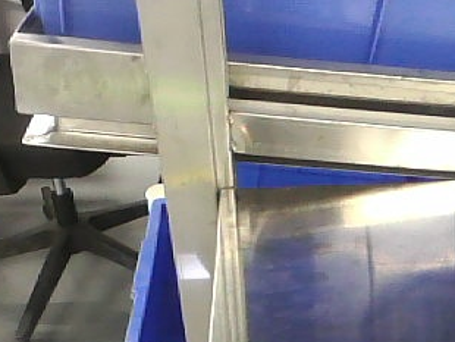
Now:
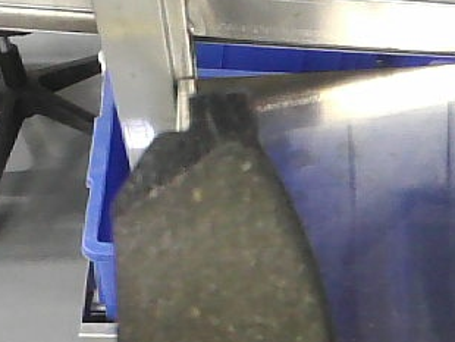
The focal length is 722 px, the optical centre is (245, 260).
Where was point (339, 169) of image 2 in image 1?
[358, 256]
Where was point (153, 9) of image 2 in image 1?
[204, 130]
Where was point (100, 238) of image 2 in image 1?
[141, 341]
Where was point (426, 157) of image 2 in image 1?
[433, 249]
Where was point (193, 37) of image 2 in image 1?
[234, 154]
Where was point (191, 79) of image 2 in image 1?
[231, 189]
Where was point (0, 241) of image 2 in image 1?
out of view
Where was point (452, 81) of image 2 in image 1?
out of view
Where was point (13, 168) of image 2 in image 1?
[58, 299]
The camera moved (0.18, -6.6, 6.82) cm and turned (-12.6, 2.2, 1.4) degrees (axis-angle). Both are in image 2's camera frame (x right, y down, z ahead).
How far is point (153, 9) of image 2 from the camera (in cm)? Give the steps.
Same point in image 1: (204, 130)
Lens distortion: small
With the camera's turn undone = (204, 130) rotated by (12.6, -2.2, -1.4) degrees = (167, -43)
Shift in y = -43 − 9 = -52 px
Pixels from centre = -43 − 260 = -303 px
Depth = (focal length × move down − pixels from centre × move ahead) ÷ shift = (722 × (-6.6) − (-303) × 6.82) ÷ (-52) = (-4765.2 − (-2066.46)) ÷ (-52) = -2698.74 ÷ (-52) = 51.9 cm
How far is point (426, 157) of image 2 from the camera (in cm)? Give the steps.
Same point in image 1: (433, 249)
Lens distortion: small
With the camera's turn undone = (433, 249) rotated by (12.6, -2.2, -1.4) degrees = (406, 83)
Shift in y = 83 − 157 = -74 px
Pixels from centre = 83 − 260 = -177 px
Depth = (focal length × move down − pixels from centre × move ahead) ÷ shift = (722 × (-6.6) − (-177) × 6.82) ÷ (-74) = (-4765.2 − (-1207.14)) ÷ (-74) = -3558.06 ÷ (-74) = 48.1 cm
